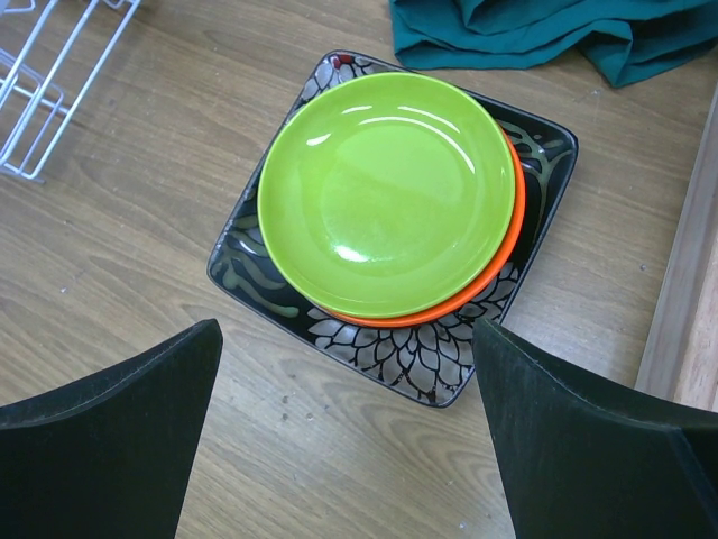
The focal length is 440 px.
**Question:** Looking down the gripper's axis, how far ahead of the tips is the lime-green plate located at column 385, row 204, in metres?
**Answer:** About 0.121 m

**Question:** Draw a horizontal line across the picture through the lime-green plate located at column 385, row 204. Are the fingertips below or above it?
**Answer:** Below

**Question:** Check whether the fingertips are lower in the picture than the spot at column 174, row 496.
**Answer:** No

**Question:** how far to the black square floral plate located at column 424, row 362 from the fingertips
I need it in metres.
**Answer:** About 0.135 m

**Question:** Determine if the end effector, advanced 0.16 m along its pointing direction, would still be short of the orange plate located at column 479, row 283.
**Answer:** No

